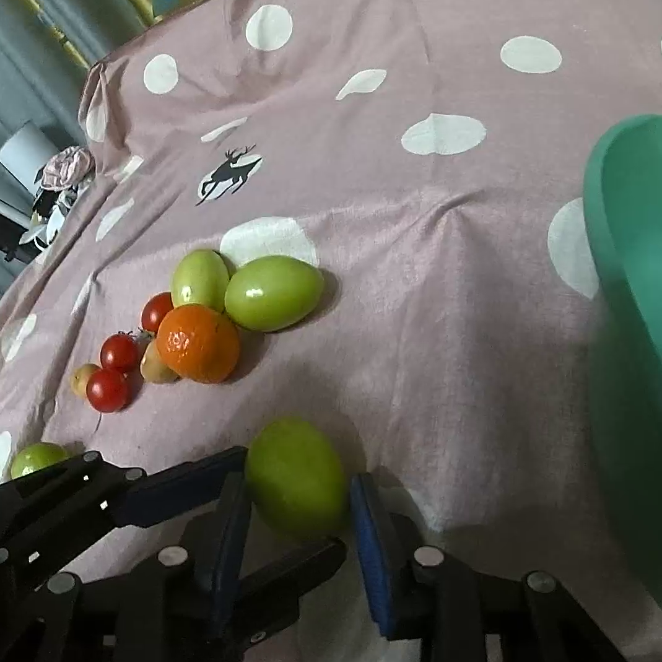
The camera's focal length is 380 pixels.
- What distance is the pink dotted bedspread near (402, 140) from the camera at? A rough figure will do.
- 23 cm
- Looking at the green fruit near (272, 291), how wide is it? A rough figure will do.
- 4 cm
- farther from camera: the red tomato near (107, 389) or the green fruit near (272, 291)?
- The red tomato
